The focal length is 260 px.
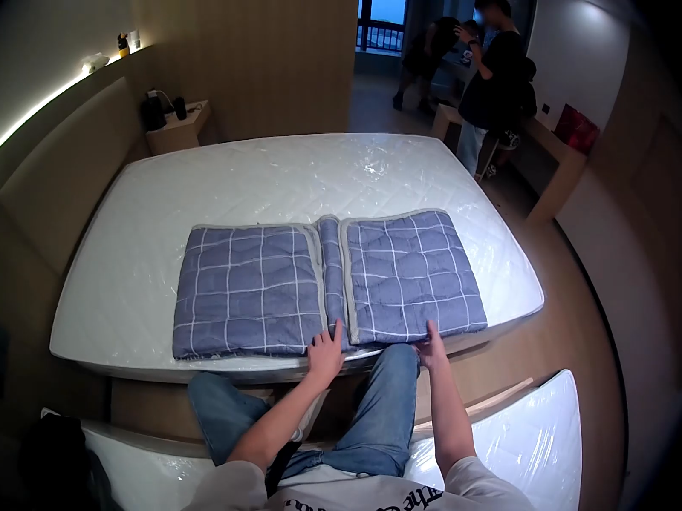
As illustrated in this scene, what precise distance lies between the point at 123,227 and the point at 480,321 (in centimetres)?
130.4

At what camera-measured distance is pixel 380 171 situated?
108.9cm

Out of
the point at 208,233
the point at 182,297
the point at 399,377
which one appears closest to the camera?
the point at 399,377

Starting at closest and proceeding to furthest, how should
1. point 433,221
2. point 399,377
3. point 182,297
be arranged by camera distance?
point 399,377
point 182,297
point 433,221

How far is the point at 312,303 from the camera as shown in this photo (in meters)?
0.67

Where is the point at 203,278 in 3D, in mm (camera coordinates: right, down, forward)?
(-368, 65, 637)

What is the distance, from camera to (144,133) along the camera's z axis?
1.24 m

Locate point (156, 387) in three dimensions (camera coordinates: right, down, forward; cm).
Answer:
(-67.5, 50.3, 70.8)

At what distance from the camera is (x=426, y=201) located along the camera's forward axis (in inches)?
40.13

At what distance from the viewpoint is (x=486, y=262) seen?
0.86 meters

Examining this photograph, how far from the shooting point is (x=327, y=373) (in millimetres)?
515

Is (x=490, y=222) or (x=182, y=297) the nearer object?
(x=182, y=297)

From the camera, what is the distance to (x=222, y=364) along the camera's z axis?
23.14 inches

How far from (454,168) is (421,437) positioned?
117.6 cm

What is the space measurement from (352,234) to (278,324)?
0.34 meters

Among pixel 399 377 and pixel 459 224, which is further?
pixel 459 224

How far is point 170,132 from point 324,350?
1692 millimetres

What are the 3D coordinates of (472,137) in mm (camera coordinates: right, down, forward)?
(741, -644, 1212)

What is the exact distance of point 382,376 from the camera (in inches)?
21.64

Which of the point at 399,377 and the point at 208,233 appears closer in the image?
the point at 399,377

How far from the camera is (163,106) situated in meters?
1.32

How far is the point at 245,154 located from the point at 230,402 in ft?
3.38

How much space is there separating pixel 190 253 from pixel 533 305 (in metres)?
1.20
